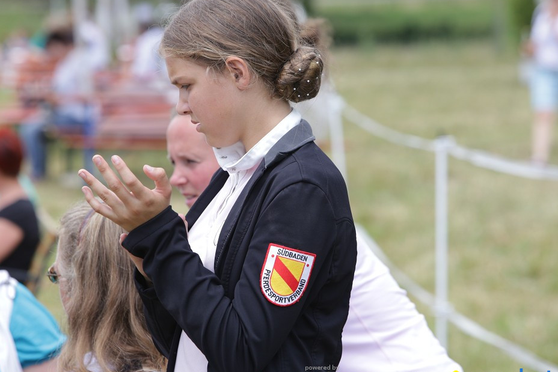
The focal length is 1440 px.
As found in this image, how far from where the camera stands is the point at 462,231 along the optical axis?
38.9 ft

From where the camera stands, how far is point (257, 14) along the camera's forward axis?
2879 mm

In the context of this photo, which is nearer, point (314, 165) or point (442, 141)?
point (314, 165)

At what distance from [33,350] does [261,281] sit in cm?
210

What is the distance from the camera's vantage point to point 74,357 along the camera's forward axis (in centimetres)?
379

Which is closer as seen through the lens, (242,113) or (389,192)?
(242,113)

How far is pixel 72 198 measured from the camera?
51.5ft

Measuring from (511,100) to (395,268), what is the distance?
1664 cm

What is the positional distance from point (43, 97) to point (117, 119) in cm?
216

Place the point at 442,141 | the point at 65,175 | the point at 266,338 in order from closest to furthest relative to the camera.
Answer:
the point at 266,338, the point at 442,141, the point at 65,175

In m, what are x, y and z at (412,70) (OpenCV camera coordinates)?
(3.39, -2.93, 36.62)

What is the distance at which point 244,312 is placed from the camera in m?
2.60

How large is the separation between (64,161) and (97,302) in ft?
53.2

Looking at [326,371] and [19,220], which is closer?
[326,371]

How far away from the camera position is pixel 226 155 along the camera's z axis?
3044 millimetres

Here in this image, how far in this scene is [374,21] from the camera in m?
54.4

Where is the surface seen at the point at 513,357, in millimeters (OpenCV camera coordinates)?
(1222, 895, 7523)

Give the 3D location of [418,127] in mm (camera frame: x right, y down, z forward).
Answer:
(2083, -873, 21600)

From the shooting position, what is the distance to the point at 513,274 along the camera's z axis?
32.7 ft

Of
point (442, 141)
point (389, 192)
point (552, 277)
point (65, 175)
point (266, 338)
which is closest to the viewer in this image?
point (266, 338)

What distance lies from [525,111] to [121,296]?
20808 millimetres

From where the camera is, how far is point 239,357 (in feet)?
8.51

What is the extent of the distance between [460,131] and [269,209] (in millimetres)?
18250
